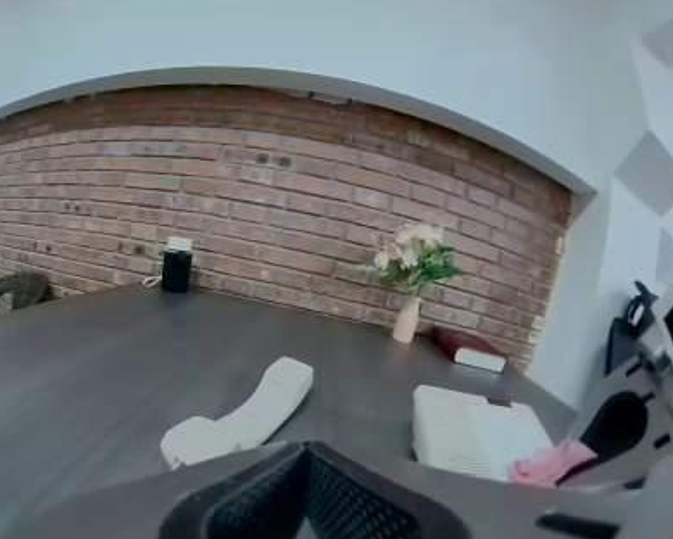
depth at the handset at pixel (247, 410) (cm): 22.4
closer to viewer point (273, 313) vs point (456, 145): point (273, 313)
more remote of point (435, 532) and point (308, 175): point (308, 175)
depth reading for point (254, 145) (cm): 77.8
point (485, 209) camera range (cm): 84.5
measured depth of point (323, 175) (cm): 80.0
